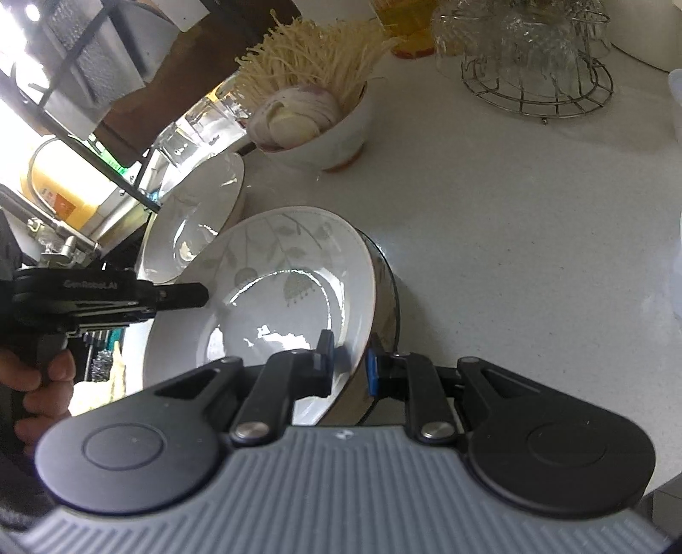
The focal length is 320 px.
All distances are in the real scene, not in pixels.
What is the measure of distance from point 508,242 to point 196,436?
0.203m

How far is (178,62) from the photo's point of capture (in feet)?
0.999

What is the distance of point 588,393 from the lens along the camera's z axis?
127mm

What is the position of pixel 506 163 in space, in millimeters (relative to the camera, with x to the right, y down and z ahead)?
(126, -80, 219)

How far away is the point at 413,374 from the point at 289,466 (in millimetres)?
47

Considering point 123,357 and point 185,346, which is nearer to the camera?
point 185,346

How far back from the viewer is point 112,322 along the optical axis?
0.167m

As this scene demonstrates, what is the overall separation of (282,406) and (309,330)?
4.55 inches

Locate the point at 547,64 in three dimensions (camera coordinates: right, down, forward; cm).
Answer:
(15.7, -15.7, 17.3)

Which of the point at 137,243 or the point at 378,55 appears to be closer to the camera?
the point at 378,55

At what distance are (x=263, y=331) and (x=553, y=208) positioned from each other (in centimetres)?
21.5

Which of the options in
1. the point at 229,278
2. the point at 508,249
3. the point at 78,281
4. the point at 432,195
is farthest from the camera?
the point at 432,195

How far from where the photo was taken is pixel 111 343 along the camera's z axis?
51.5 cm

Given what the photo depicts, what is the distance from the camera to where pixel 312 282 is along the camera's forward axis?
0.193 meters

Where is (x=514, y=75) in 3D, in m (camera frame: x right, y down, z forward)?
(0.149, -0.169, 0.215)

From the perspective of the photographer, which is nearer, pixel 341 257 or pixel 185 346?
pixel 341 257

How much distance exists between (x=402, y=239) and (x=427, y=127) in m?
0.126

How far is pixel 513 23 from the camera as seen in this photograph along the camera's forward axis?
160 mm

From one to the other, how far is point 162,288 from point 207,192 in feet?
0.795

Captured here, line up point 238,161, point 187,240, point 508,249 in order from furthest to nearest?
point 187,240
point 238,161
point 508,249

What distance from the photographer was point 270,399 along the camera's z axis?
0.068 metres

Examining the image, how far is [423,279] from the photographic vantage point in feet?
0.684

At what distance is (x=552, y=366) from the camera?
0.145 metres
